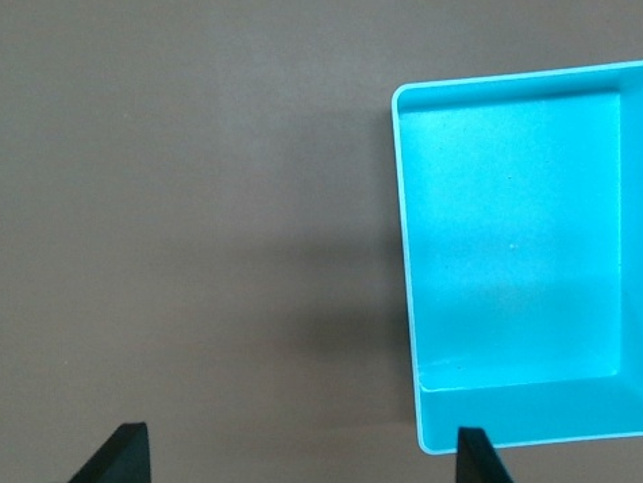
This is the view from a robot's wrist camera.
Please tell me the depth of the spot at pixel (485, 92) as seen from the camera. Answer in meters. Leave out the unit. 0.457
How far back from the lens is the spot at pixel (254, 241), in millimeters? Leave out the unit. 536
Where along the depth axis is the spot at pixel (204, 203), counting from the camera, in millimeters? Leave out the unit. 533
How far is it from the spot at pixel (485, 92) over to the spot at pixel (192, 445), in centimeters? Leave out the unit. 47.3
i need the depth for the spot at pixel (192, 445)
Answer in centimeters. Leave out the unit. 57.8
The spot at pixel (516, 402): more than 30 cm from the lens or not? Yes
